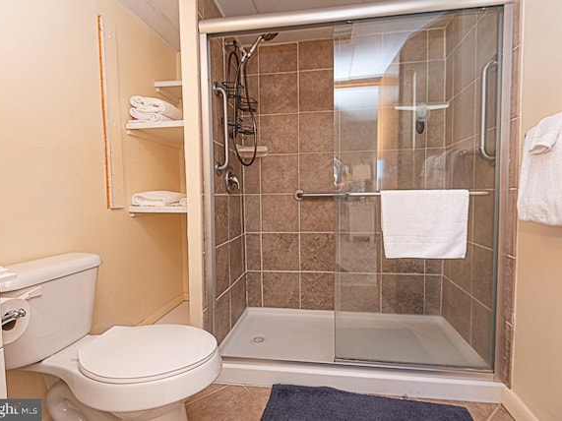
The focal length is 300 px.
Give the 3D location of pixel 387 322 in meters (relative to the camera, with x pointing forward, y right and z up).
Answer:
(1.78, 0.63, -0.66)

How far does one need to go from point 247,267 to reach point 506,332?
167 cm

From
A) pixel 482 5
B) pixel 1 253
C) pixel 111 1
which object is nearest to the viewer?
pixel 1 253

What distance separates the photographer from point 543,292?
1.12 m

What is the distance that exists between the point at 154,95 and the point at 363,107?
130cm

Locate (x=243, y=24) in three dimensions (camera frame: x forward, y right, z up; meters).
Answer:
(1.50, -0.18, 0.92)

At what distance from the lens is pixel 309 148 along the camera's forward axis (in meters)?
2.28

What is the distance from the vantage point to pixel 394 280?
182cm

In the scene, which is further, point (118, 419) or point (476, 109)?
point (476, 109)

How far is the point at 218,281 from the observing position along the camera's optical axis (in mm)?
1732

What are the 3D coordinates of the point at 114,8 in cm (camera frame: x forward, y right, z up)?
(162, -87, 106)

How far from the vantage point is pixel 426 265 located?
1.81 metres

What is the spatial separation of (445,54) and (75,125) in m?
1.86

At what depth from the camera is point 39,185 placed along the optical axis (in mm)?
1203

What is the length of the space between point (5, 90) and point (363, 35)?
5.10 feet

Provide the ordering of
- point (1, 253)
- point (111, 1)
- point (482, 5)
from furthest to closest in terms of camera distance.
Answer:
point (111, 1), point (482, 5), point (1, 253)

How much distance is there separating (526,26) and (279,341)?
2.01 meters

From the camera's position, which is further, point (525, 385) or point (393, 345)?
point (393, 345)

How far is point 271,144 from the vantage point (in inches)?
91.5

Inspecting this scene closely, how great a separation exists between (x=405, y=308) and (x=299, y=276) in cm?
81

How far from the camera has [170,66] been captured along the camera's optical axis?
2.16 meters

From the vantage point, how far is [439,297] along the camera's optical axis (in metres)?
1.83

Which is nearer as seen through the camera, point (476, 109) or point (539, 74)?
point (539, 74)
